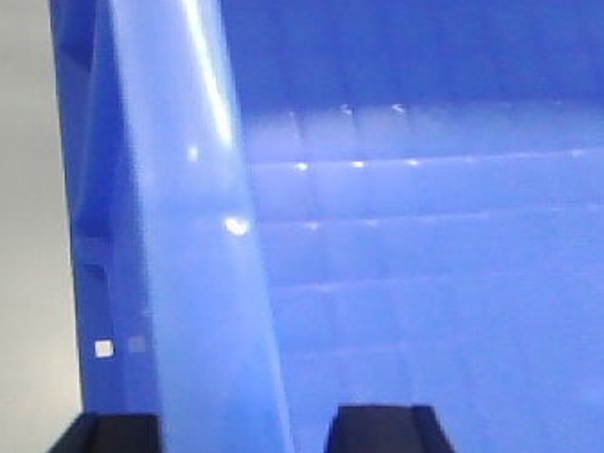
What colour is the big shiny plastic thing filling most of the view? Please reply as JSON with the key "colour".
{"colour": "blue"}

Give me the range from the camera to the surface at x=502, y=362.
28.8 cm

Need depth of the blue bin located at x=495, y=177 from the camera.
32.0 cm

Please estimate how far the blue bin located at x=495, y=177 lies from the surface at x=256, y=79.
9.1 cm

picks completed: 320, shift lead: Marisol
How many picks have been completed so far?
320 picks

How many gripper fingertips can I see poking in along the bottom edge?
Two fingertips

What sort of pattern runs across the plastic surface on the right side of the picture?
It has a faint grid of lines running across and up and down, with small bright glints along some of them.

